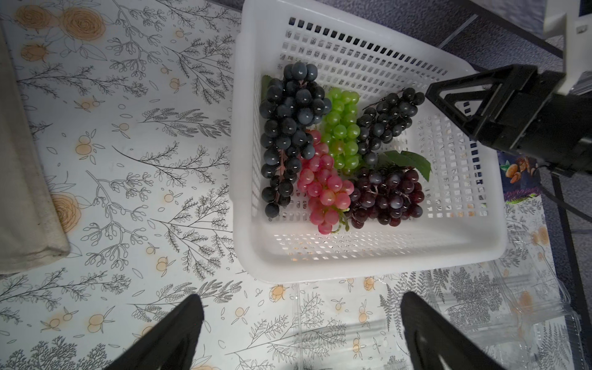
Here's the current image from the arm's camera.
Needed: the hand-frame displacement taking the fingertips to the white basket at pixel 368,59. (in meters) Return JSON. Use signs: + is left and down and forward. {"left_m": -0.095, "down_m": -0.101, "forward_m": 0.262}
